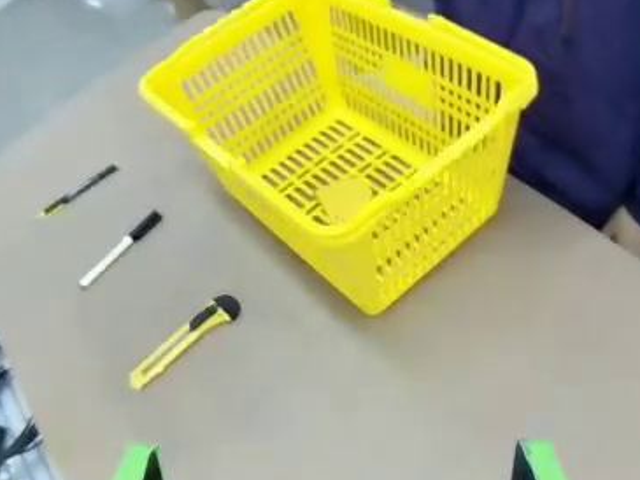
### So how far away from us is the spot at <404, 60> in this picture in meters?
0.667m.

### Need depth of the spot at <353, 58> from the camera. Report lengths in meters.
0.740m.

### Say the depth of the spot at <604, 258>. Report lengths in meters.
0.611m.

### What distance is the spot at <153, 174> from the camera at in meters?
0.859m.

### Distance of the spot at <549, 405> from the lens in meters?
0.536m.

